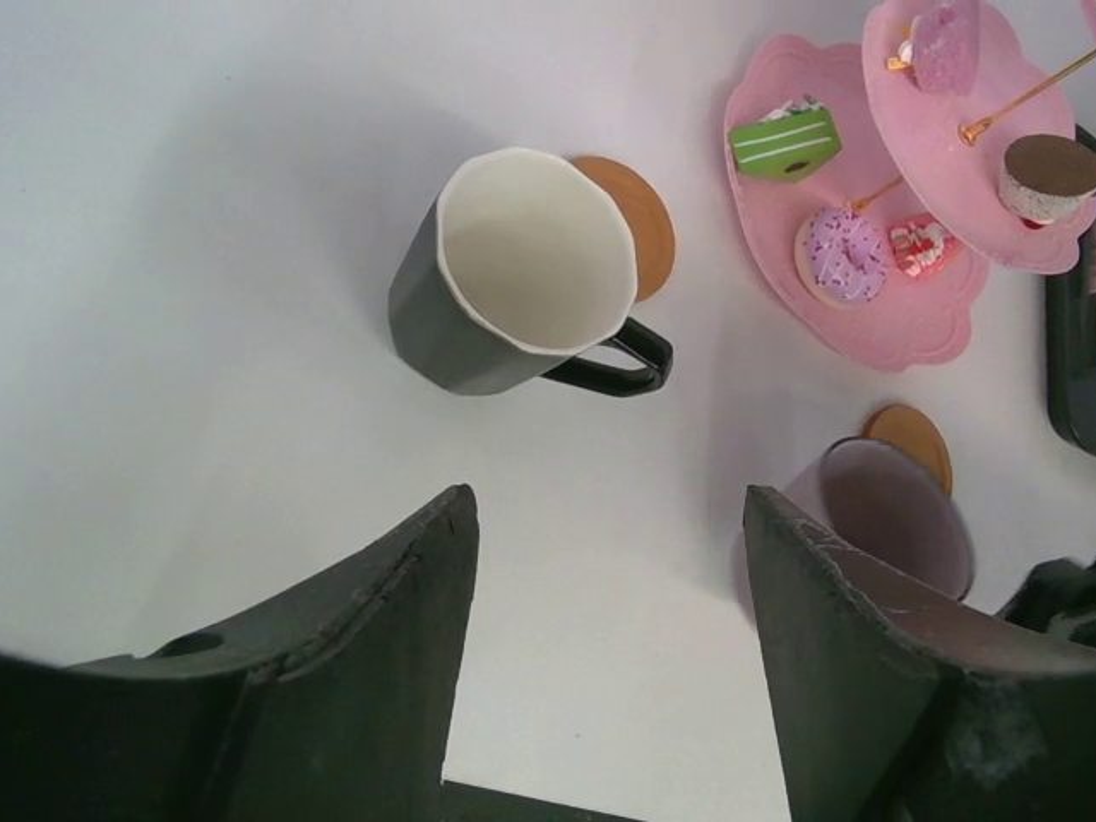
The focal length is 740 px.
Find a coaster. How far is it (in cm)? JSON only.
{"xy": [643, 206], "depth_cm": 44.3}
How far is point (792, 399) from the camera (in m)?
0.479
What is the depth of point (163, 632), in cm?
28.7
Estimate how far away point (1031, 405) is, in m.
0.612
